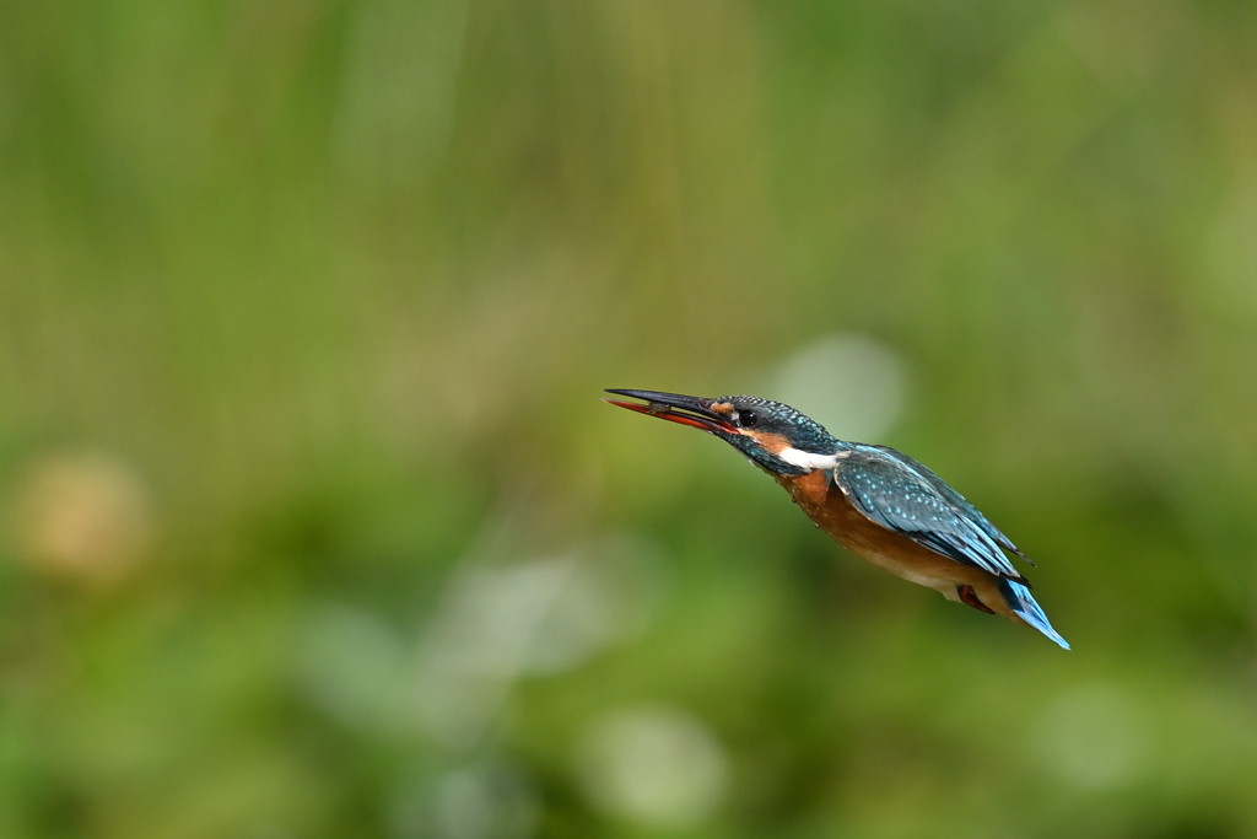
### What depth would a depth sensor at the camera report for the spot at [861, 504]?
579 mm

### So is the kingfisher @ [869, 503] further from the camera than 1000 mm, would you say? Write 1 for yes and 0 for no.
0

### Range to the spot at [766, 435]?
614 mm

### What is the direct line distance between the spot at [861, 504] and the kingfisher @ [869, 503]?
4 mm

